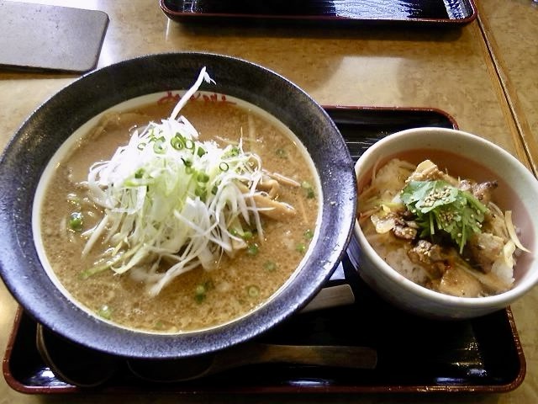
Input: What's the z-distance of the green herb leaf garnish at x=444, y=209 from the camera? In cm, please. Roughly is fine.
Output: About 45 centimeters
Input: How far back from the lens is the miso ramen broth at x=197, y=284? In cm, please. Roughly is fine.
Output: About 44 centimeters
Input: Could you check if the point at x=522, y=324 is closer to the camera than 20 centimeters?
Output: No
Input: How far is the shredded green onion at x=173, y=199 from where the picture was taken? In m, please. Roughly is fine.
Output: About 0.45 meters
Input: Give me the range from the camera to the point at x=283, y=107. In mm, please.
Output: About 497 millimeters
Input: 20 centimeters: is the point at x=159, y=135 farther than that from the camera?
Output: Yes
